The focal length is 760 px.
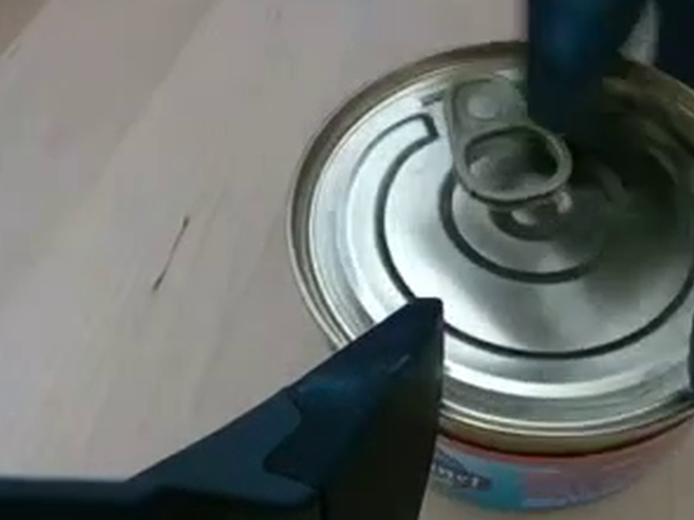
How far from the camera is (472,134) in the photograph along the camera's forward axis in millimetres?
125

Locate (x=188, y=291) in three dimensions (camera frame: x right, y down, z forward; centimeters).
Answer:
(-3.5, 0.7, 18.3)

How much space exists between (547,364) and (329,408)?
47 mm

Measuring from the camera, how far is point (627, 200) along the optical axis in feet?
0.392

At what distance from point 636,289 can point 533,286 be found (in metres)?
0.016

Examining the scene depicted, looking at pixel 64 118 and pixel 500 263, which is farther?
pixel 64 118

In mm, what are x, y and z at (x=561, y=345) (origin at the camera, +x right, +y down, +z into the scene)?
(32, 13, 110)

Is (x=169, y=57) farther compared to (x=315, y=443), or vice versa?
(x=169, y=57)

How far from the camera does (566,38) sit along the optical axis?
0.375 feet

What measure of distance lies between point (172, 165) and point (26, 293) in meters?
0.045

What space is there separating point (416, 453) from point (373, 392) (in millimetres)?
15

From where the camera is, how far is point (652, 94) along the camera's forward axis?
12.4 centimetres

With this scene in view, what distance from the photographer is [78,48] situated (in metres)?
0.231

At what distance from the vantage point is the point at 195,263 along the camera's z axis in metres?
0.187

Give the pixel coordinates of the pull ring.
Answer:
[514,167]

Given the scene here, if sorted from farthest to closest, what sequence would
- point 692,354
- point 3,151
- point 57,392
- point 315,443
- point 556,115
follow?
point 3,151, point 57,392, point 556,115, point 692,354, point 315,443

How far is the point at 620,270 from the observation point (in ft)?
0.376

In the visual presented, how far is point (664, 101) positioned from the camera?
4.87 inches

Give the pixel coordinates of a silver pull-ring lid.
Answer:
(538, 237)
